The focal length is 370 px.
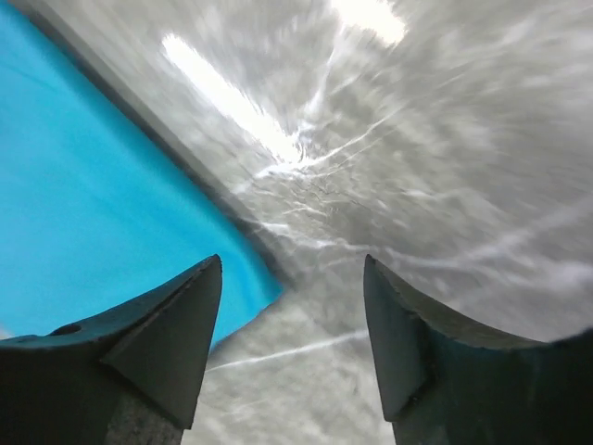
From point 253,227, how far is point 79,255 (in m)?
0.121

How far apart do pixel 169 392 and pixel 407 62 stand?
151 mm

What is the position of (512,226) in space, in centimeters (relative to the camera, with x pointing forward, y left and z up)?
(16.4, -9.5, -0.3)

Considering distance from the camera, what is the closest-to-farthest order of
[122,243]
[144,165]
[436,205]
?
[436,205] < [144,165] < [122,243]

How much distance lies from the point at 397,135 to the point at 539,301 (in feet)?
0.339

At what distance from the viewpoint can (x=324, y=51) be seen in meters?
0.166

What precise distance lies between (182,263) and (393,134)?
0.138 meters

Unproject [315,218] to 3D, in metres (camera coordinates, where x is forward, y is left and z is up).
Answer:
(0.195, -0.006, 0.001)

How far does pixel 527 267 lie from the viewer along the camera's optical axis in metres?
0.167

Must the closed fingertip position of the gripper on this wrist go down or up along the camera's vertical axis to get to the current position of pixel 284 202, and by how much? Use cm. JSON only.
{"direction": "up", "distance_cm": 2.8}

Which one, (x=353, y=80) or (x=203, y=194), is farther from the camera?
(x=203, y=194)

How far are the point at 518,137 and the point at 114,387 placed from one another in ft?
0.540

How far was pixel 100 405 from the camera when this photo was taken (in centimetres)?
6.4

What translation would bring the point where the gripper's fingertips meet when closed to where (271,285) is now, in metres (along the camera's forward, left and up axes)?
(0.056, 0.013, -0.018)

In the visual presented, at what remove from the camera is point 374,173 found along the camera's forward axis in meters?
0.177

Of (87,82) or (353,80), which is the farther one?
(87,82)

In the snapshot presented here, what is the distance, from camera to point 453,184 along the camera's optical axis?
166 millimetres

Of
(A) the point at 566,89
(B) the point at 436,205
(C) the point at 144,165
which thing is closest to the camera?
(A) the point at 566,89

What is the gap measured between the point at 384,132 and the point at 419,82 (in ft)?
0.084

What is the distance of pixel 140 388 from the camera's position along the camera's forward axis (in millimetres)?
78

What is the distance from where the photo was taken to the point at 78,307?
0.818ft

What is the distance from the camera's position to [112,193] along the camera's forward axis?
0.211 m

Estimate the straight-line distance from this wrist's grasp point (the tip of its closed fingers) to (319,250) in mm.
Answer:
54

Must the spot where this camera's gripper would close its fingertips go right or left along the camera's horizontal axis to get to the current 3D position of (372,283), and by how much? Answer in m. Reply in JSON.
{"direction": "right", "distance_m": 0.030}

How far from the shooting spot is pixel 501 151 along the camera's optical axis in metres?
0.155

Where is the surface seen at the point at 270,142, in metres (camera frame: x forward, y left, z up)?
(0.189, 0.017, 0.041)
